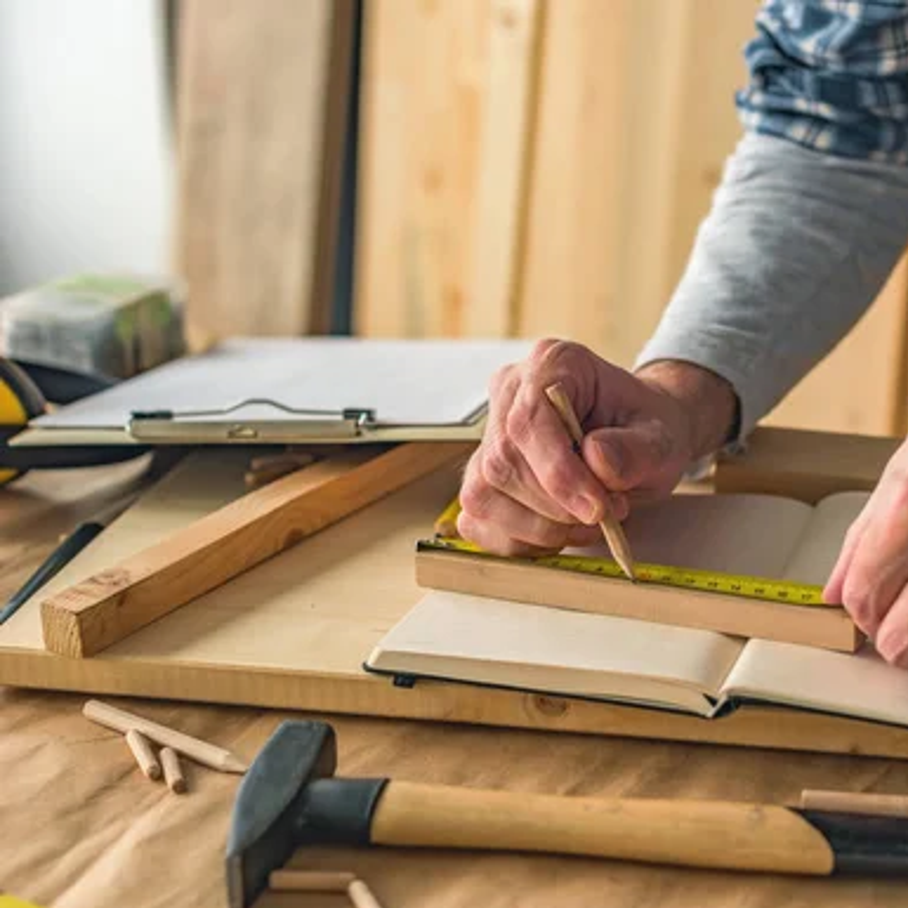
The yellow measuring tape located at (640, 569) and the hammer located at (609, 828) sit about 163 mm from each other.
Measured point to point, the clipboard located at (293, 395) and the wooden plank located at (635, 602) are 308 mm apart.
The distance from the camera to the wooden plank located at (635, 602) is 959 mm.
